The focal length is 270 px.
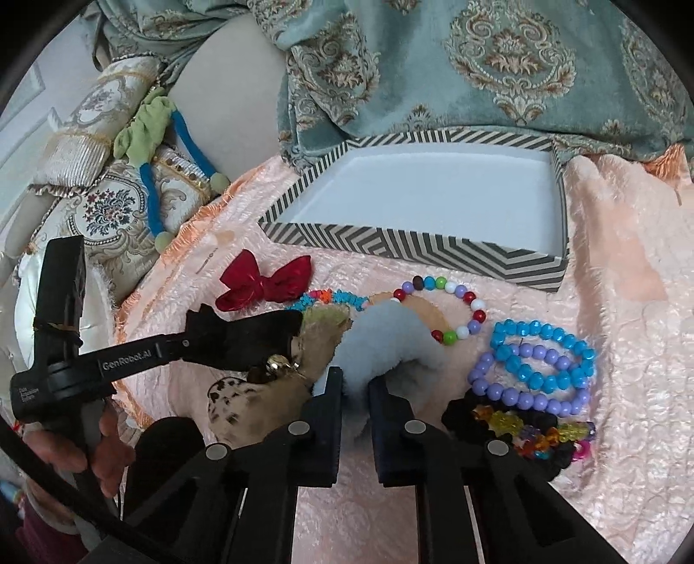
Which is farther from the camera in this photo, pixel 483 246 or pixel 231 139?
pixel 231 139

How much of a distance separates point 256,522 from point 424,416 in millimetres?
122

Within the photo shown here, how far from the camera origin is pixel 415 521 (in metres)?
0.105

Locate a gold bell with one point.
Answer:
(277, 362)

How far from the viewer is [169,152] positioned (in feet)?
2.095

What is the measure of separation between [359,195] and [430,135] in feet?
0.471

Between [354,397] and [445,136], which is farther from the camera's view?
[445,136]

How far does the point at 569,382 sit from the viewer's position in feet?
0.359

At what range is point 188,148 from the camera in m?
0.645

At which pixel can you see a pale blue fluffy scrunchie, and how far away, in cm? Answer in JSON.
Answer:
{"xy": [390, 342], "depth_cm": 11.9}

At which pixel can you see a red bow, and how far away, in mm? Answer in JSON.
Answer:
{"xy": [264, 281], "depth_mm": 254}

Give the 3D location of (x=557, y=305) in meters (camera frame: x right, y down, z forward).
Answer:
(0.149, -0.002, 0.150)

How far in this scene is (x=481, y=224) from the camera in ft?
0.726

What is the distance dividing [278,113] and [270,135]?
0.523ft

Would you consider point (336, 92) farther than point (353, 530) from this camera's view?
Yes

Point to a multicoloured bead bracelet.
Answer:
(451, 299)

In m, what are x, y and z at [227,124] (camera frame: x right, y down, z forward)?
(-0.345, -0.521, 0.570)

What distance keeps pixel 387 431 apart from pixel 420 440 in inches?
0.45

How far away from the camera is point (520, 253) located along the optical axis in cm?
14.8

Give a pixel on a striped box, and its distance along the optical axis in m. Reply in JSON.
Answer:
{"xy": [390, 247], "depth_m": 0.223}

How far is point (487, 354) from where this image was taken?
0.477 feet

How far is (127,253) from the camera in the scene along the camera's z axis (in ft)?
1.701

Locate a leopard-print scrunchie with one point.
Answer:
(243, 398)
